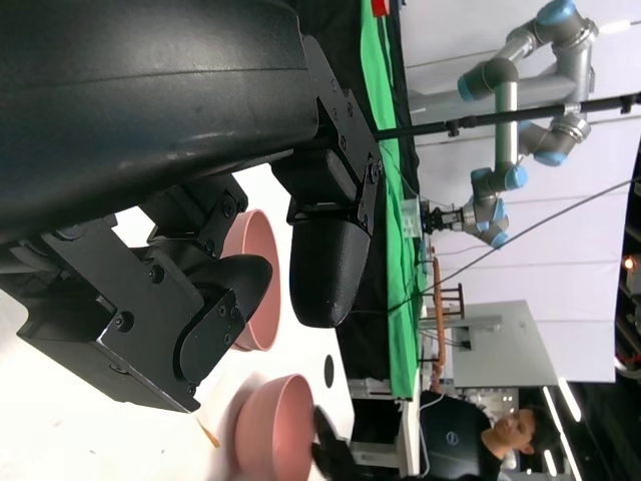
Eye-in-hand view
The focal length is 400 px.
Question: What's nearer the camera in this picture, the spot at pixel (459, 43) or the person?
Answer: Of the two, the spot at pixel (459, 43) and the person, the one nearest the camera is the person.

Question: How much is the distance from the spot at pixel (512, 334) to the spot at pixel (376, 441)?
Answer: Measured point to point, the spot at pixel (512, 334) and the spot at pixel (376, 441) are 75cm apart.

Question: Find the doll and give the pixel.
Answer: I don't see a doll.

